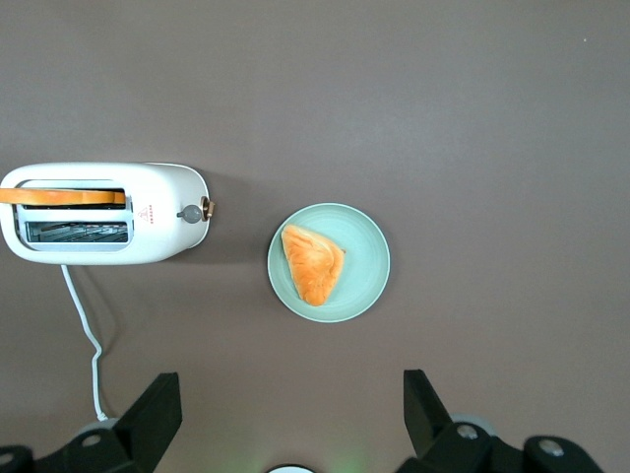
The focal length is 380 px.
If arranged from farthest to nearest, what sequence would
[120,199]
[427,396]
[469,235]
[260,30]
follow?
1. [469,235]
2. [260,30]
3. [120,199]
4. [427,396]

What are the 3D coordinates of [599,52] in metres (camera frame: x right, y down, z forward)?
(0.442, -0.291, 0.593)

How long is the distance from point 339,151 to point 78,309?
0.52 meters

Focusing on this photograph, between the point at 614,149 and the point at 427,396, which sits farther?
the point at 614,149

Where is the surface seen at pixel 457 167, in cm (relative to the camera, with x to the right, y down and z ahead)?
(22.5, -11.5, 61.7)

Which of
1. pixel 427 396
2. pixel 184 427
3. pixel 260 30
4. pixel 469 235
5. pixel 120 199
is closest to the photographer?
pixel 427 396

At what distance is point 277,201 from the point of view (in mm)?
624

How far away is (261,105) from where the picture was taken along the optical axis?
23.72 inches

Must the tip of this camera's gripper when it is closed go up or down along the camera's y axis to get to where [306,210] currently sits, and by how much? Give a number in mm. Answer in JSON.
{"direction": "up", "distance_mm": 97}

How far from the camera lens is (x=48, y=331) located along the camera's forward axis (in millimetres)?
656

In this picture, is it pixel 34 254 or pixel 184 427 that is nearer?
pixel 34 254

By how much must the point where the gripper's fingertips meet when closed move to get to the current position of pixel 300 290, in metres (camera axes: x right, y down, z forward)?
(-0.020, 0.032, 0.460)

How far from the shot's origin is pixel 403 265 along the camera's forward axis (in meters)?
0.64

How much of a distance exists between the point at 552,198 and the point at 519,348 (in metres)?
0.27

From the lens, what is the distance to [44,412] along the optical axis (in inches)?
26.72

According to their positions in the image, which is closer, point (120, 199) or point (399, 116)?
point (120, 199)

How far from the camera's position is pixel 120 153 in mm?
613

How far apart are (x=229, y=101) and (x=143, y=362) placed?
1.547ft

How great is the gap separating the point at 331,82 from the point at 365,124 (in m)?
0.09

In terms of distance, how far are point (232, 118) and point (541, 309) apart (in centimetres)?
61.4

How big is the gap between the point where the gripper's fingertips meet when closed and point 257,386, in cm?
56.8

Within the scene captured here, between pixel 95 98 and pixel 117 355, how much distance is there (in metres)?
0.43

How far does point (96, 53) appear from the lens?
59.1cm

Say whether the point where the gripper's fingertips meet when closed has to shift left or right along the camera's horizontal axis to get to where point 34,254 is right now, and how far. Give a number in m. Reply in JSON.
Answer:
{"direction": "left", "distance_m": 0.350}

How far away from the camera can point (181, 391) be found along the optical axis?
67.4cm

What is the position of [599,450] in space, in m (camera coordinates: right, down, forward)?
(0.516, 0.393, 0.692)

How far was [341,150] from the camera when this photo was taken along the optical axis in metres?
0.61
